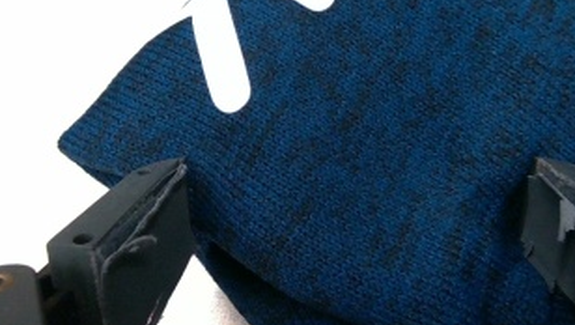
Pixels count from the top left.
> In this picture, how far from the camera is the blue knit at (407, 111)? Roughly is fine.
10 cm
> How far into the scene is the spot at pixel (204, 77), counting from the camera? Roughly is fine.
11 cm
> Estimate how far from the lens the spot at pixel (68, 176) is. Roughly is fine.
14 cm
